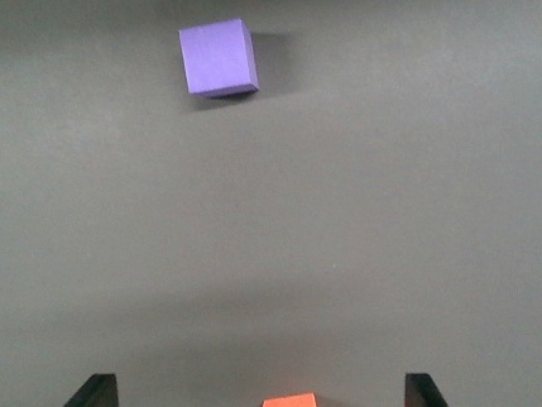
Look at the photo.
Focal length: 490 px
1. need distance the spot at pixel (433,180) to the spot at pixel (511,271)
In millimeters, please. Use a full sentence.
The vector from the spot at pixel (433,180) to the spot at pixel (511,271) has a length of 131 millimetres.
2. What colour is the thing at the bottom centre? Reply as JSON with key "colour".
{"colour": "orange"}
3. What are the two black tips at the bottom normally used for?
Gripping objects
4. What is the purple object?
A block
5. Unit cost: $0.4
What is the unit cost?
The unit cost is $0.4.
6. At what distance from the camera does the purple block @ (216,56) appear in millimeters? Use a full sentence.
The z-distance from the camera to the purple block @ (216,56) is 470 millimetres.
